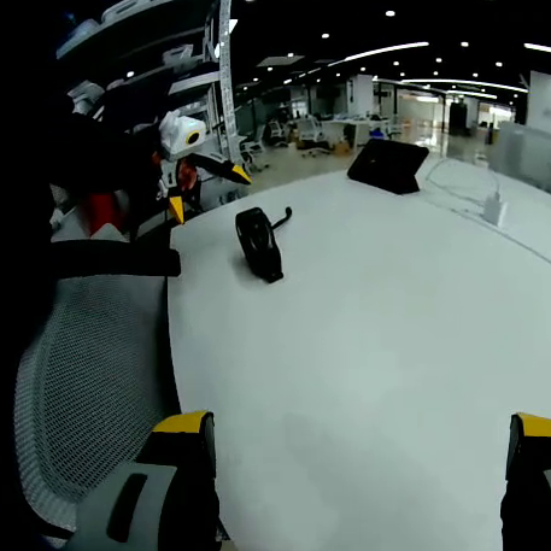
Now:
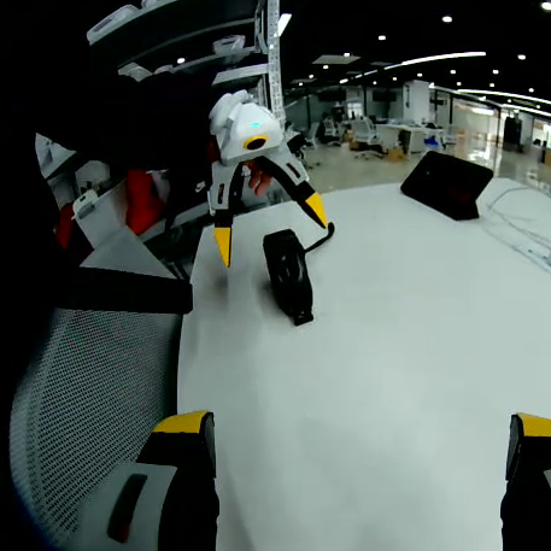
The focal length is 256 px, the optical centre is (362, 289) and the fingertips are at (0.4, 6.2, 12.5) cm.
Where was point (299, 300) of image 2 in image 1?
[270, 265]
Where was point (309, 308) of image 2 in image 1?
[279, 270]
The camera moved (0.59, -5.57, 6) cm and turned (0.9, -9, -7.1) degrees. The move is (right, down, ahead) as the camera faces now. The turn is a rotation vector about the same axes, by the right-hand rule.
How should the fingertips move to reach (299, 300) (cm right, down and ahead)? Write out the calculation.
Same point in image 1: (270, 265)
Lens distortion: too large to triangulate
Depth by eye ≈ 29.6 cm
Right of the camera = (x - centre x) * depth / focal length = (299 - 362) * 29.6 / 256 = -7.3 cm
Down from the camera = (y - centre y) * depth / focal length = (300 - 289) * 29.6 / 256 = 1.3 cm
From the fingertips = (right, down, depth) - fingertips = (-7.3, 1.3, 29.6) - (0.4, 6.2, 12.5) = (-7.7, -4.9, 17.1) cm
Is that point where the fingertips would close? no
